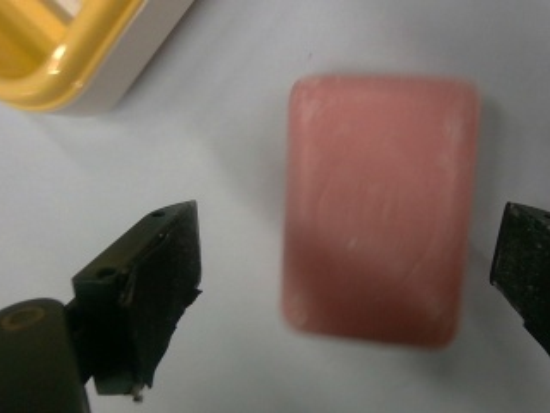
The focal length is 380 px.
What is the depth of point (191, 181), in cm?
14.1
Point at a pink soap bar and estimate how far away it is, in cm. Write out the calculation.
Position in the image: (384, 129)
Opposite edges: (366, 338), (386, 77)
Apparent size = √((386 - 366)² + (338 - 77)²) = 262 px
Real size ≈ 7.4 cm
Depth = focal length × real size / apparent size = 380 × 7.4 / 262 = 10.7 cm
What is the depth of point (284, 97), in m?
0.132
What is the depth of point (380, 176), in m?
0.101
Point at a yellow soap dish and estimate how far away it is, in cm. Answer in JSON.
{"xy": [55, 55], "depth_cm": 10.3}
